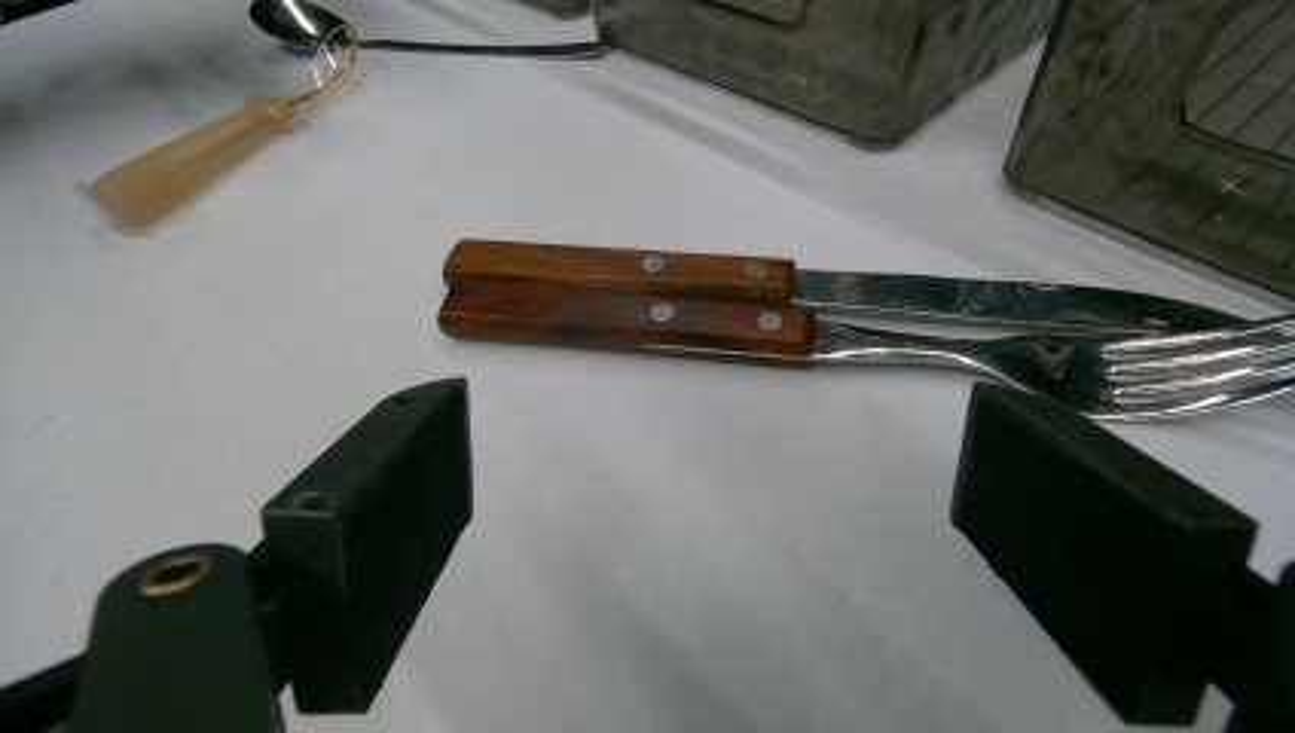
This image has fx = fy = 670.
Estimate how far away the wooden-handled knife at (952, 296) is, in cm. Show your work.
Actual size ≈ 19.4 cm
Edge pixels: (448, 256), (1236, 320)
Size in pixels = √((1236 - 448)² + (320 - 256)²) = 791 px
Depth = focal length × actual size / size in pixels = 670 × 19.4 / 791 = 16.4 cm
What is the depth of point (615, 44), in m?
0.277
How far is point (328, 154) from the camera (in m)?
0.257
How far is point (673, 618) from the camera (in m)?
0.126
